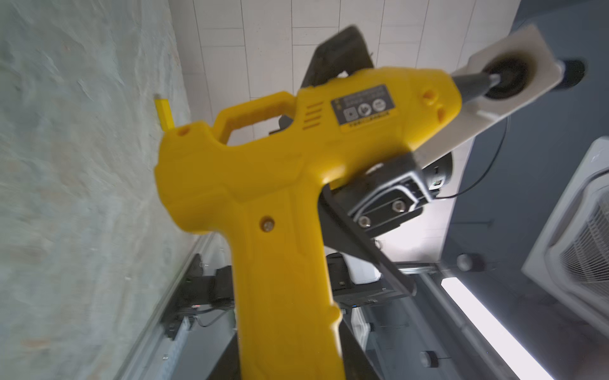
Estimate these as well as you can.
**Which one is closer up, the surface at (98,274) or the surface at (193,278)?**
The surface at (98,274).

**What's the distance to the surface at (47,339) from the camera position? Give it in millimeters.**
Approximately 215 millimetres.

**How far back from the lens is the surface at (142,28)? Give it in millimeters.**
Estimated at 372 millimetres.

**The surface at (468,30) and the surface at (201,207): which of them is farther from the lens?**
My answer is the surface at (468,30).

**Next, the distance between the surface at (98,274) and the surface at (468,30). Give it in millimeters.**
Roughly 906 millimetres.

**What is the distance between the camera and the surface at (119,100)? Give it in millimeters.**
Roughly 317 millimetres from the viewpoint.

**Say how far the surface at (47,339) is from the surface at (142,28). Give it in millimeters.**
Looks like 443 millimetres.

